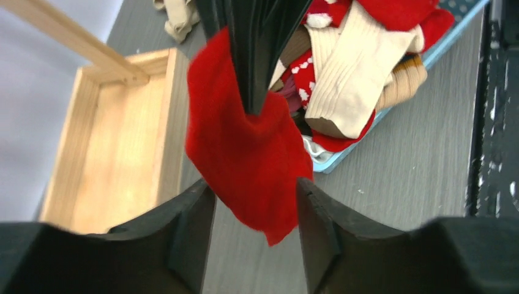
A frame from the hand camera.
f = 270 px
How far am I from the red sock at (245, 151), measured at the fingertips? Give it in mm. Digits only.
34
